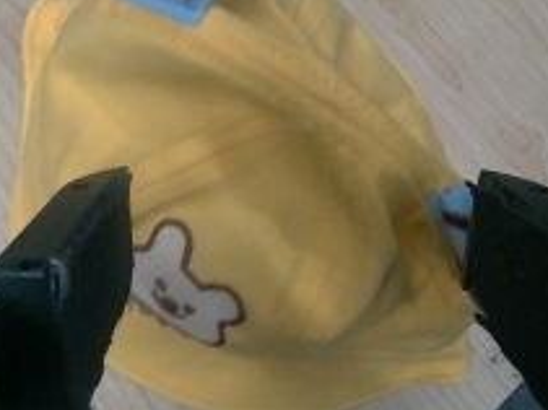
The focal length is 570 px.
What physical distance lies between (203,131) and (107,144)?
3.7 cm

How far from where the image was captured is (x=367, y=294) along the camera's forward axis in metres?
0.155

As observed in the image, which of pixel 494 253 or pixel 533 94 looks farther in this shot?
pixel 533 94

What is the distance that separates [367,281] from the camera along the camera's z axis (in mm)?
153

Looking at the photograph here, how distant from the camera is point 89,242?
8.0cm

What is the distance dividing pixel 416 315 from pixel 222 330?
0.063 metres

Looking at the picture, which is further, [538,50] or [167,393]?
[538,50]

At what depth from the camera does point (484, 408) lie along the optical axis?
0.919 ft

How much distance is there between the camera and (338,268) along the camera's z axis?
0.506ft

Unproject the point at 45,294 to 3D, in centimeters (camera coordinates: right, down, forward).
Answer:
(-2.8, 1.1, 6.8)

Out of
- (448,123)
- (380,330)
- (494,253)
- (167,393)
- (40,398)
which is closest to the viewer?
(40,398)

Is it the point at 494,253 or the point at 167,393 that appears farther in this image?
the point at 167,393

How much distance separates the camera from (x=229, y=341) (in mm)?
179

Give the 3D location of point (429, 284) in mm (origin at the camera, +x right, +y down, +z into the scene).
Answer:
(46, 24, 172)

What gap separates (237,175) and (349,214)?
0.111 ft

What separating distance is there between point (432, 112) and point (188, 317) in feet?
0.593

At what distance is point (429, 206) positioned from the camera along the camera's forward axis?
0.140m

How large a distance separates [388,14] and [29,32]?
7.08 inches

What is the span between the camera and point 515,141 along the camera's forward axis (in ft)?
1.008

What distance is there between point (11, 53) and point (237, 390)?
180 mm

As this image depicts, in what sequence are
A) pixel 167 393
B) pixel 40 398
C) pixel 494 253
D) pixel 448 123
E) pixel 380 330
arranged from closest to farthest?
pixel 40 398 → pixel 494 253 → pixel 380 330 → pixel 167 393 → pixel 448 123

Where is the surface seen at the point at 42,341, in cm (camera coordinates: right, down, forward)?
(-2.9, 1.7, 7.0)

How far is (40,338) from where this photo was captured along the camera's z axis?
70 millimetres
